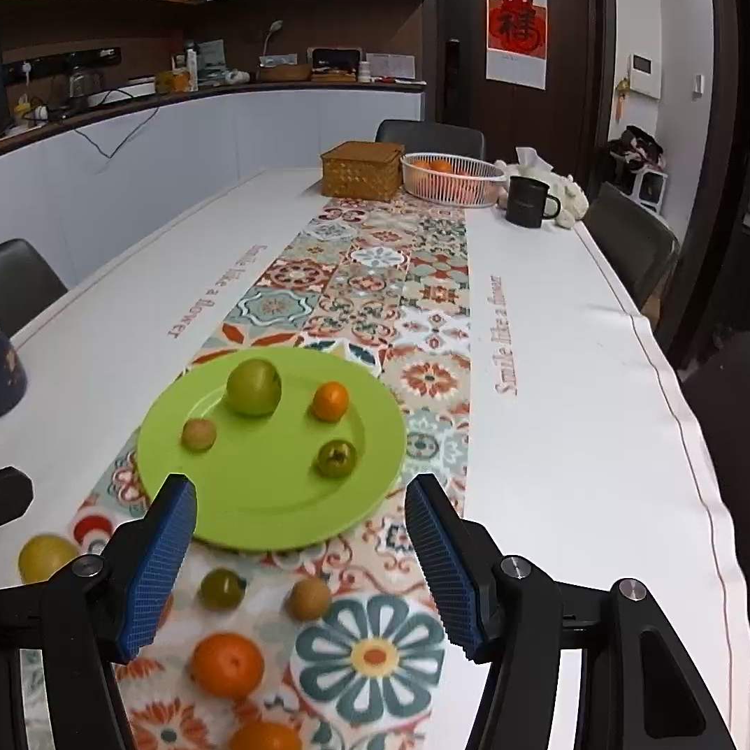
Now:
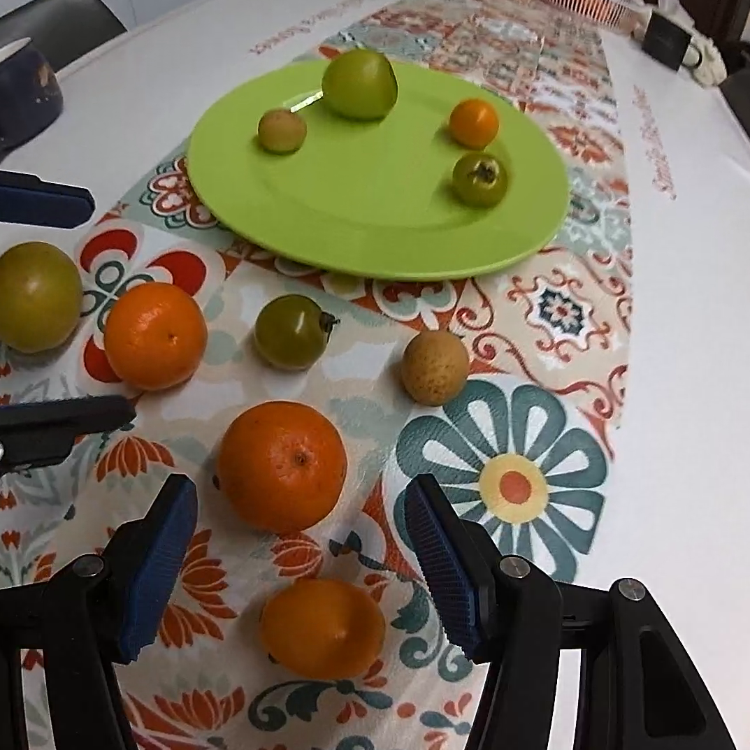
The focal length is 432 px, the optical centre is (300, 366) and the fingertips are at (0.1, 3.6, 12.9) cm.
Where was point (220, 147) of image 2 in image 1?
[159, 447]
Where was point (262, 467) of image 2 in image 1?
[216, 667]
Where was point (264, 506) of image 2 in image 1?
[222, 687]
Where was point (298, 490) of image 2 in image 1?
[238, 678]
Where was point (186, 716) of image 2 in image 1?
out of view
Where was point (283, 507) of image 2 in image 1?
[232, 687]
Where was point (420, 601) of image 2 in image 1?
[325, 727]
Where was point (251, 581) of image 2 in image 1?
[222, 729]
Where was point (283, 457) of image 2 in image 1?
[226, 661]
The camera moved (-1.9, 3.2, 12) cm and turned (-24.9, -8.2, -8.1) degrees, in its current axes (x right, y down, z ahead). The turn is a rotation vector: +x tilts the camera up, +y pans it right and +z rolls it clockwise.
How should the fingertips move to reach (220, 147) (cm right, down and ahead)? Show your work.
In image 1: (159, 447)
Lens distortion: too large to triangulate
Depth by eye ≈ 21.8 cm
Right of the camera ≈ -4.5 cm
Down from the camera ≈ -12.3 cm
From the fingertips = (right, down, depth) - fingertips = (-4.5, -12.3, 21.8) - (0.1, 3.6, 12.9) = (-4.6, -15.9, 8.9) cm
If I closed now, would that point be between the fingertips? no
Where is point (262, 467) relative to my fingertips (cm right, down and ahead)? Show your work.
In image 1: (216, 667)
Lens distortion: too large to triangulate
Depth by eye ≈ 12.0 cm
Right of the camera = (x - centre x) × depth / focal length = (262 - 300) × 12.0 / 432 = -1.1 cm
Down from the camera = (y - centre y) × depth / focal length = (467 - 366) × 12.0 / 432 = 2.8 cm
From the fingertips = (right, down, depth) - fingertips = (-1.1, 2.8, 12.0) - (0.1, 3.6, 12.9) = (-1.2, -0.8, -0.9) cm
If I closed now, would that point be between the fingertips? yes
